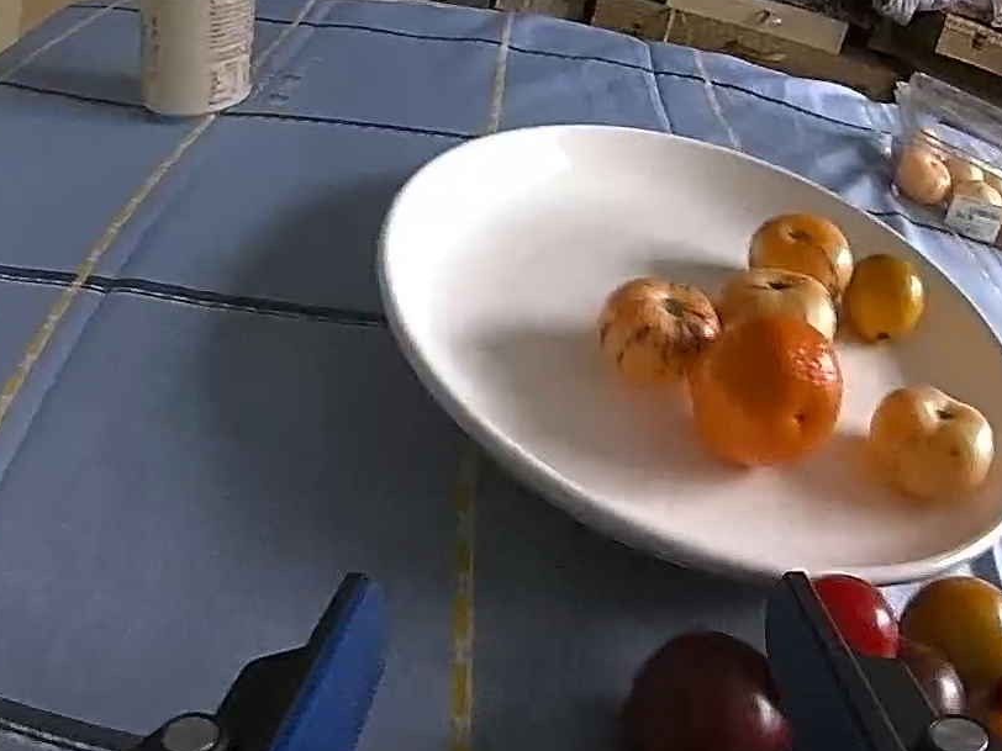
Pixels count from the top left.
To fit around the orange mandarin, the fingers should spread 4.8 cm.
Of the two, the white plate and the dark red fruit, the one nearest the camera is the dark red fruit.
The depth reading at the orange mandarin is 21.5 cm.
